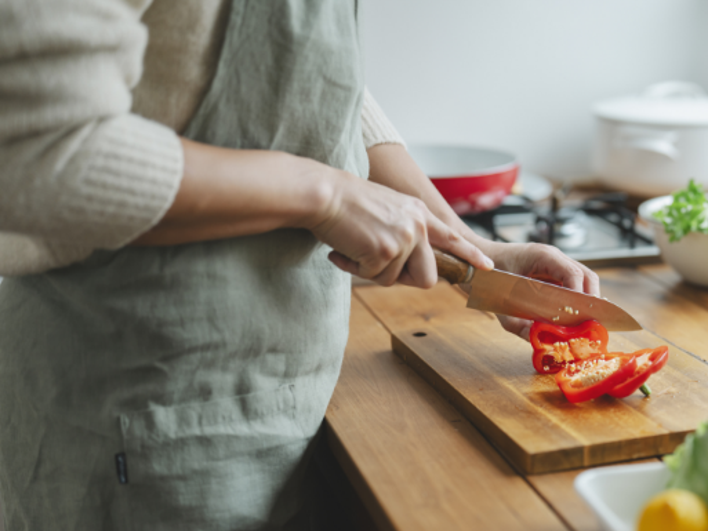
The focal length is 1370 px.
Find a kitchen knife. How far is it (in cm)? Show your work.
Pixel: (530, 297)
Edges: (439, 272), (639, 327)
Size in pixels = sqrt((639 - 439)**2 + (327 - 272)**2) = 207 px
Physical size ~ 20.4 cm
Distance from the camera = focal length * physical size / size in pixels = 1370 * 20.4 / 207 = 135.0 cm
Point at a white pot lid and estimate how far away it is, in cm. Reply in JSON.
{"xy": [674, 108], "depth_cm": 197.4}
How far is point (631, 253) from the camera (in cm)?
173.9
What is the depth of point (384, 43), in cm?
204.0
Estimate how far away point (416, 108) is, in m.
2.094
